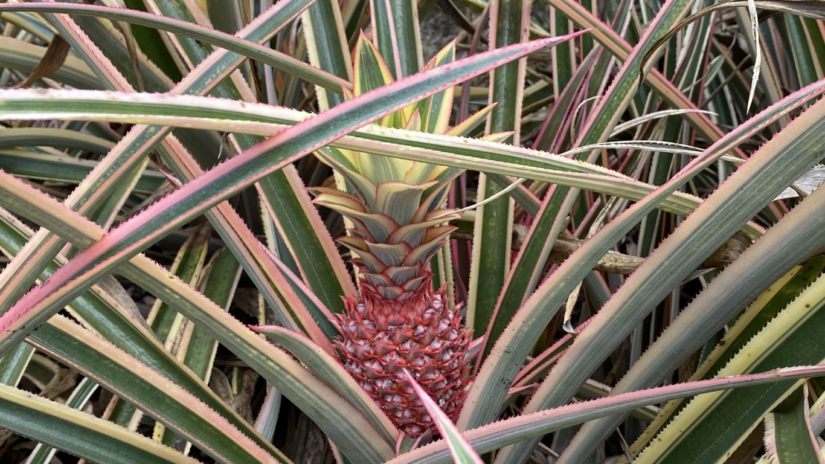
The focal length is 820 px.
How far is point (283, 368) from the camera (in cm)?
52.9
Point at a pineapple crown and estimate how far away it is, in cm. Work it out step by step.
Pixel: (391, 189)
Edges: (369, 40), (391, 298)
Span in pixels = sqrt((391 - 369)^2 + (298 - 40)^2) = 259 px
True span: about 16.9 cm
Depth = focal length * true span / span in pixels = 820 * 16.9 / 259 = 53.5 cm
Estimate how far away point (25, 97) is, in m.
0.361
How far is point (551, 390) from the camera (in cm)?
55.4
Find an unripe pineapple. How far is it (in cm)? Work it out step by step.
Pixel: (400, 263)
Edges: (364, 38), (414, 435)
Span in pixels = sqrt((414 - 364)^2 + (435 - 38)^2) = 400 px
True span: about 28.0 cm
Depth = focal length * true span / span in pixels = 820 * 28.0 / 400 = 57.4 cm
